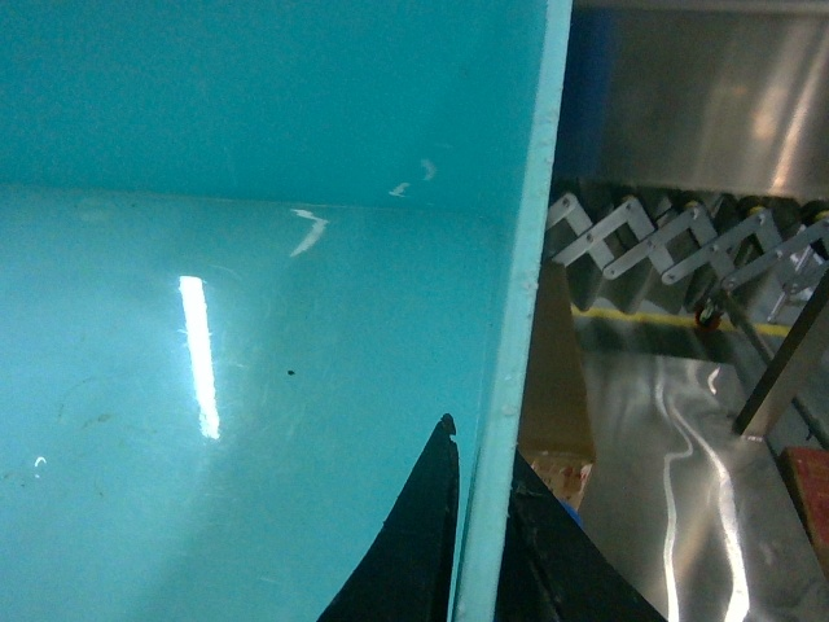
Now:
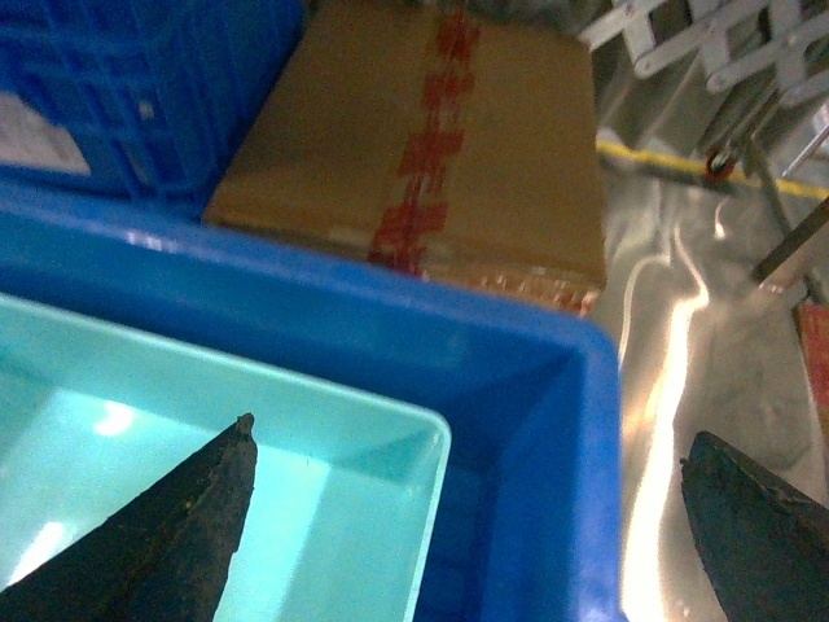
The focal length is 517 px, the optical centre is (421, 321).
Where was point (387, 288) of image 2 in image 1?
hidden
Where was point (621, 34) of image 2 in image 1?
[587, 253]
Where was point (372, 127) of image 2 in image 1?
hidden
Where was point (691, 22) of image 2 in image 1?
[637, 242]
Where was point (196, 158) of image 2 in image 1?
hidden
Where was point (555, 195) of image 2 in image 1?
[549, 390]
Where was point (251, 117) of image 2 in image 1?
hidden
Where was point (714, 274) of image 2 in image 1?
[701, 428]
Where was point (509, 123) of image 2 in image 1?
hidden
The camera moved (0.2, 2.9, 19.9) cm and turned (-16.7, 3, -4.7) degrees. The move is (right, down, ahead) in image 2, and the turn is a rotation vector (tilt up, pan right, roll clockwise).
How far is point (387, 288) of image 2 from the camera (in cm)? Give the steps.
In image 1: hidden, so can't triangulate
Depth by eye ≈ 23.4 cm
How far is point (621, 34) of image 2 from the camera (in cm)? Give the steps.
In image 1: (587, 253)
Lens distortion: small
With the camera's turn undone = (587, 253) rotated by (16.7, -3, 4.7) degrees = (581, 106)
Parallax in y = 106 − 34 = 72 px
Pixels from centre = 106 − 321 = -215 px
Depth = (focal length × move down − pixels from centre × move ahead) / parallax = (517 × 2.9 − (-215) × 19.9) / 72 = (1499.3 − (-4278.5)) / 72 = 5777.8 / 72 = 80.2 cm
